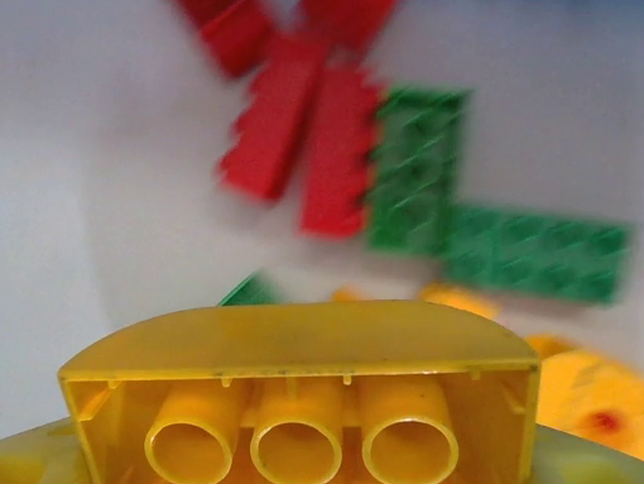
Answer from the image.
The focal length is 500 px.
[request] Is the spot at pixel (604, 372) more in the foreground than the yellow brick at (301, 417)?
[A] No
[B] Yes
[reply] A
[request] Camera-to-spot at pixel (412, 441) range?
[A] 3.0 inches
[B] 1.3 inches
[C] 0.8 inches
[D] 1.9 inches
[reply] A
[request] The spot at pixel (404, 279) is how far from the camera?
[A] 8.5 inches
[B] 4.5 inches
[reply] A
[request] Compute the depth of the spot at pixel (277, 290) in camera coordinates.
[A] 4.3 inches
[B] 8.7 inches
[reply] B
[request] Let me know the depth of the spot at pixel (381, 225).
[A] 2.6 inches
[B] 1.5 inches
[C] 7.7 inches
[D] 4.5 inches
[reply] C
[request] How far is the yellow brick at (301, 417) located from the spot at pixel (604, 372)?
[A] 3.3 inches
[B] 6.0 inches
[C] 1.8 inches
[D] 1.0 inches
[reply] B
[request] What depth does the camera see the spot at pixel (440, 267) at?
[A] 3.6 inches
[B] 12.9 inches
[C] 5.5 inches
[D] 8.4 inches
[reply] D
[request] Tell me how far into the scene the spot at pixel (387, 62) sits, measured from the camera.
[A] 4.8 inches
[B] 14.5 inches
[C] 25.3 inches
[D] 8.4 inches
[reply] D
